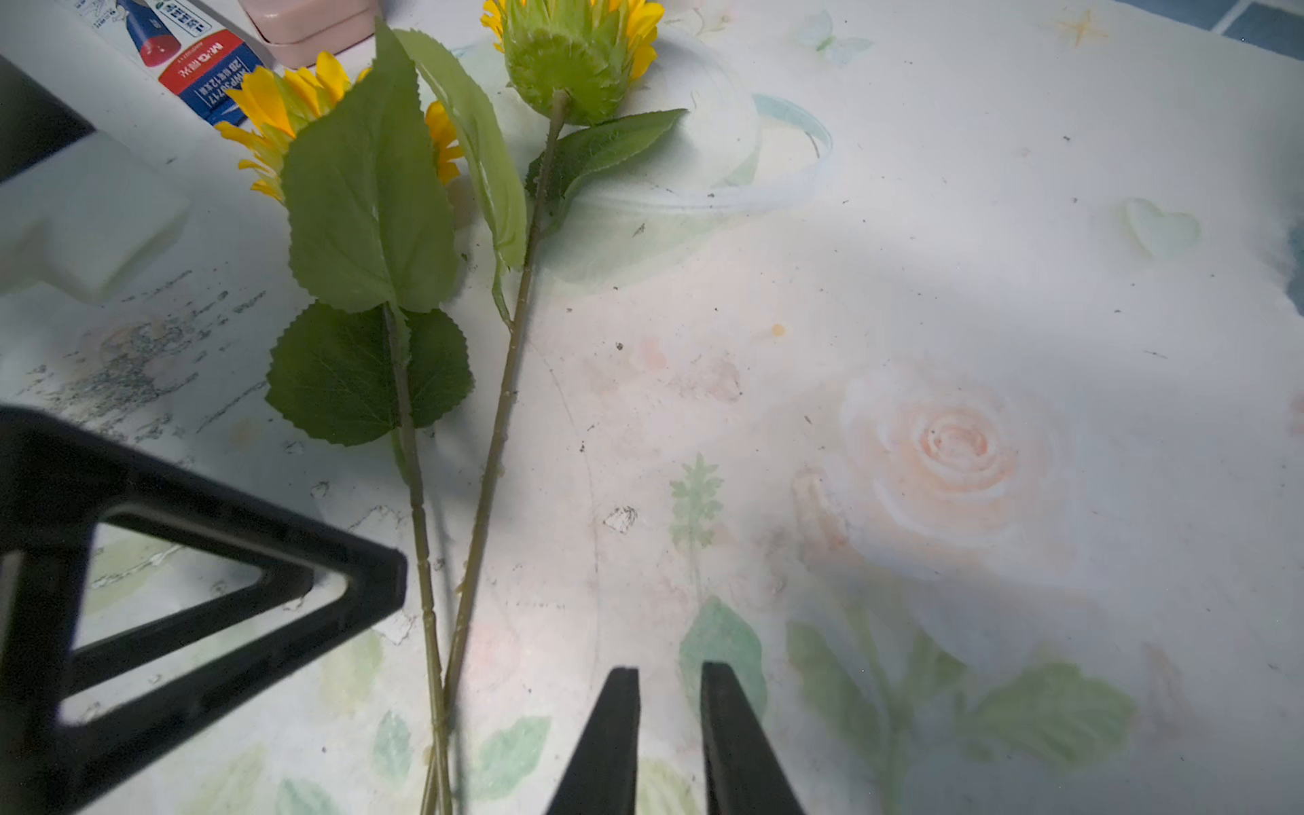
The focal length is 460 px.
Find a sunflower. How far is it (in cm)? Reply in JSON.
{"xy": [577, 46], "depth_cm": 20.7}
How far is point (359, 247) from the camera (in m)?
0.169
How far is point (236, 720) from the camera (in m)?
0.165
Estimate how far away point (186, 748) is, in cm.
16.3
